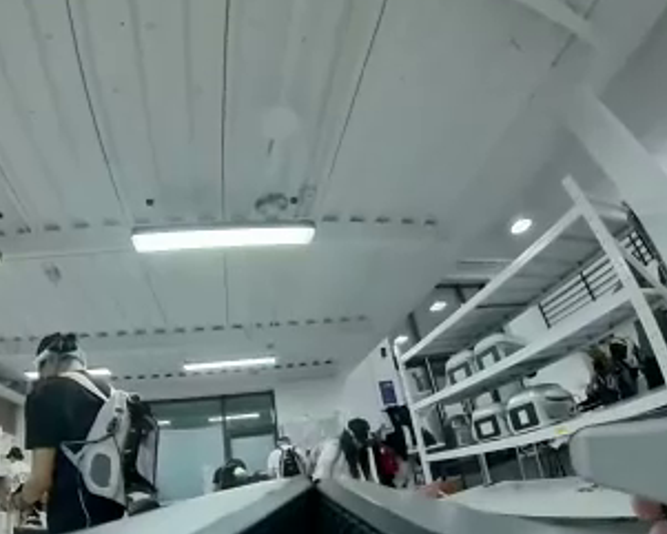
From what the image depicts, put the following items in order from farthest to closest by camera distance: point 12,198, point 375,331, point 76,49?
point 375,331
point 12,198
point 76,49

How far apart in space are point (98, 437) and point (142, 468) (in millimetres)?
321

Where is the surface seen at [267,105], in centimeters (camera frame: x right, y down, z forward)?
(-36.6, -93.6, 182.8)

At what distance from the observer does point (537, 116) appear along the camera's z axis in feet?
6.854

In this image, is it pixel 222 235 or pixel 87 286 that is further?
pixel 87 286

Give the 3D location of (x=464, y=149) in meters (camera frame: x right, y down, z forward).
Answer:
(0.972, -0.887, 2.404)

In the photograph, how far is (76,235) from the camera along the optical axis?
2122mm

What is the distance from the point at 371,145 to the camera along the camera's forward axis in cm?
222.5

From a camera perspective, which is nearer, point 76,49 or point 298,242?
point 76,49

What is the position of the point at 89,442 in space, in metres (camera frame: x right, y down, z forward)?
(-0.883, 0.616, 0.919)

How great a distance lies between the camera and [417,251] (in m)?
3.380

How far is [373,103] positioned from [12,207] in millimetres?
2541

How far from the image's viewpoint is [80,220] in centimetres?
208.2

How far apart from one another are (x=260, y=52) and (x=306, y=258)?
1858 mm

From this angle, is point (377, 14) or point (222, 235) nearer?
point (377, 14)

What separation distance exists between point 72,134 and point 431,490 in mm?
3465

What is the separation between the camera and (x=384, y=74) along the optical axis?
1.817 m

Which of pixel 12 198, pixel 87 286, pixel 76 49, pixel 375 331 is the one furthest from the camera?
pixel 375 331

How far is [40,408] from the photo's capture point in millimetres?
891

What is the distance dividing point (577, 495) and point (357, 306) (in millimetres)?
3115

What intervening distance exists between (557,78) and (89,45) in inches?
106.25

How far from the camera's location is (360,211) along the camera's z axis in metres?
2.759

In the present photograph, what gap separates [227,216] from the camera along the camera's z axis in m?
2.465
